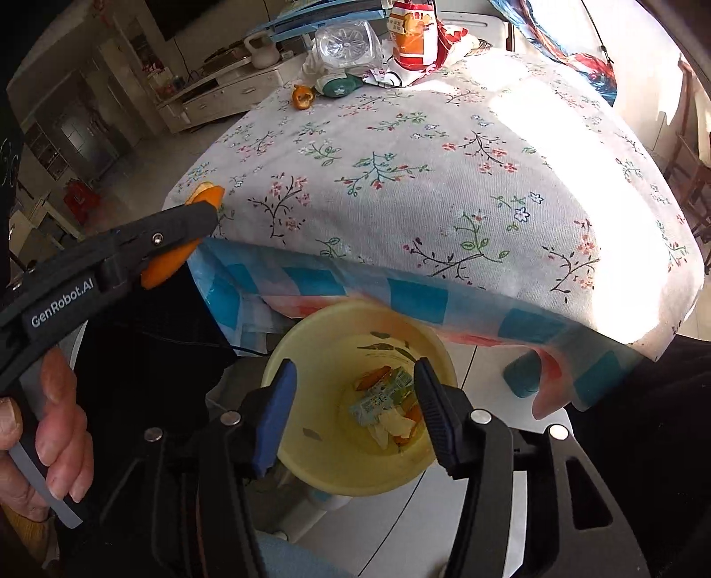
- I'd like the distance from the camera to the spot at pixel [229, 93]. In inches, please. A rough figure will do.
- 50 inches
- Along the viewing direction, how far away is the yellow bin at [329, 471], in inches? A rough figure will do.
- 11 inches
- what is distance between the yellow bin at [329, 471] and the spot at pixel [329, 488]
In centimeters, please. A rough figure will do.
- 5 centimeters
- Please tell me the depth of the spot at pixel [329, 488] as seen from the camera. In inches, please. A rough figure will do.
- 9 inches
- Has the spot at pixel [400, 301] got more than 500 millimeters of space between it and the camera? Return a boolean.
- false
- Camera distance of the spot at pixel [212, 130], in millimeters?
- 1532 millimeters
